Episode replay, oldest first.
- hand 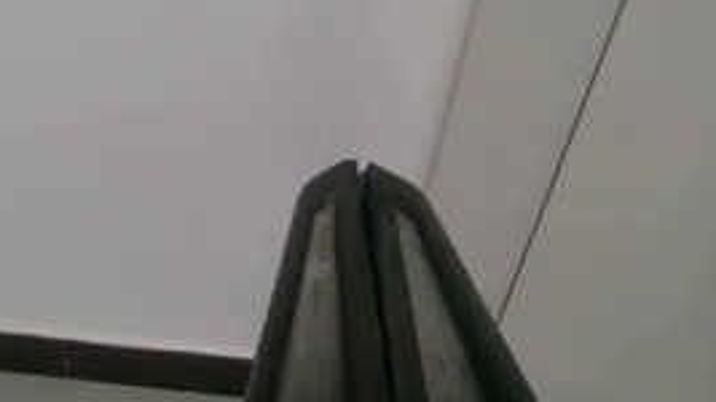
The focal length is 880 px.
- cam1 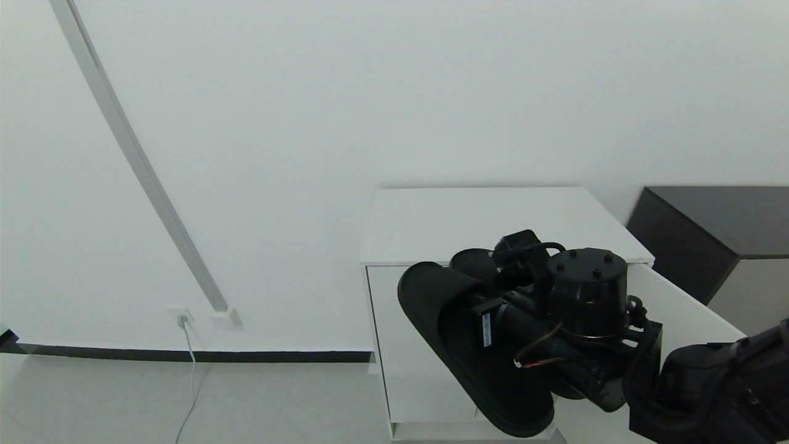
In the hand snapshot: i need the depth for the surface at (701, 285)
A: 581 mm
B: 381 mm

A

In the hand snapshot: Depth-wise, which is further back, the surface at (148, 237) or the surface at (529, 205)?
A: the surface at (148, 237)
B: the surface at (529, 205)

A

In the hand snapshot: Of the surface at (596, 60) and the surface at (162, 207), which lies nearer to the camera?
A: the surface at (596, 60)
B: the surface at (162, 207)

A

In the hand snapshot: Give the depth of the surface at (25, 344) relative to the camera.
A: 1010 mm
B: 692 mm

A

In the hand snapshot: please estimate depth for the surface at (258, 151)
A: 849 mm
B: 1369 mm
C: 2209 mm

A

